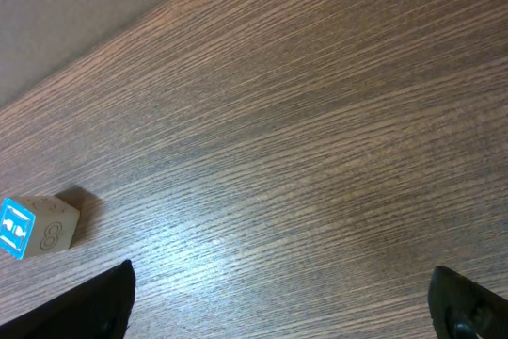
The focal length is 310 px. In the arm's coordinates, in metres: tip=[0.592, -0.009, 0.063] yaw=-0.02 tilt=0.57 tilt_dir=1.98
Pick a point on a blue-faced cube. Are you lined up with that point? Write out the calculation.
Blue-faced cube: pixel (36, 226)
Spot straight below the gripper: (316, 245)
Offset right in the picture: about -0.160 m
Offset up in the picture: about 0.007 m
Picture right, in the arm's axes = (cos(yaw), sin(yaw)) = (cos(-0.02), sin(-0.02)) = (1.000, -0.020)
Picture up, in the arm's axes = (-sin(yaw), cos(yaw)) = (0.020, 1.000)
Move = offset right * picture right + offset up * picture up = -0.160 * (1.000, -0.020) + 0.007 * (0.020, 1.000) = (-0.160, 0.010) m
Target = tip + move = (0.592, -0.009) + (-0.160, 0.010) = (0.432, 0.001) m
Length of the move = sqrt((-0.160)^2 + 0.010^2) = 0.160 m
Lined up (within 0.02 m)? 0.160 >= 0.02, so no
